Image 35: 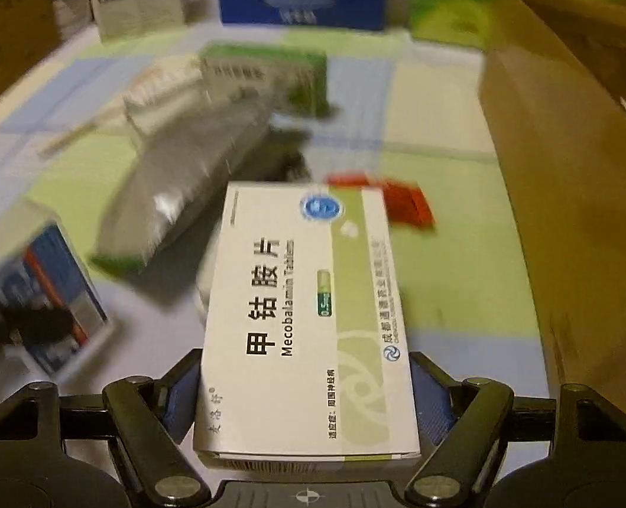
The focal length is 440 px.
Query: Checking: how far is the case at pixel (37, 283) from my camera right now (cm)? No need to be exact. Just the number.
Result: 17
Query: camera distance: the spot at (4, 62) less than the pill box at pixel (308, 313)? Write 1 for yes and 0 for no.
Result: 0
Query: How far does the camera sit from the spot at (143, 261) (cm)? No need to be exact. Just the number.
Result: 23
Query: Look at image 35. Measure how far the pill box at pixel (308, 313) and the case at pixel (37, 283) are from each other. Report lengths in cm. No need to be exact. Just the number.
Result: 13
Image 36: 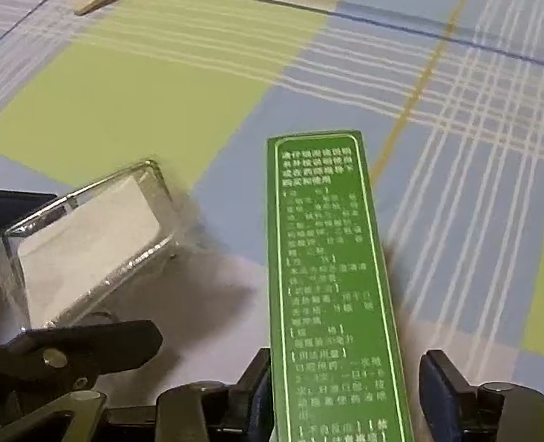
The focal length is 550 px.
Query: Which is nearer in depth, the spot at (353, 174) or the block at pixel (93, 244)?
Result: spot at (353, 174)
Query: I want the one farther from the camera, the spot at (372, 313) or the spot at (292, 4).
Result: spot at (292, 4)
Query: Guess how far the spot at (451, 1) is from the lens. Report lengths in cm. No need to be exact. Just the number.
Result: 31
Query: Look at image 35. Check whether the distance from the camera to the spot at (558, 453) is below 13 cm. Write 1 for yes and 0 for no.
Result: 1
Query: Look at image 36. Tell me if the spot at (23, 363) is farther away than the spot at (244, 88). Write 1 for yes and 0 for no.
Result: 0
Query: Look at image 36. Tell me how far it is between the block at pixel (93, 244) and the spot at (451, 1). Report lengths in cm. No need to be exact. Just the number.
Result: 26
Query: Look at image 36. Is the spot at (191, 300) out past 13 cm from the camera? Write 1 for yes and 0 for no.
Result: 1
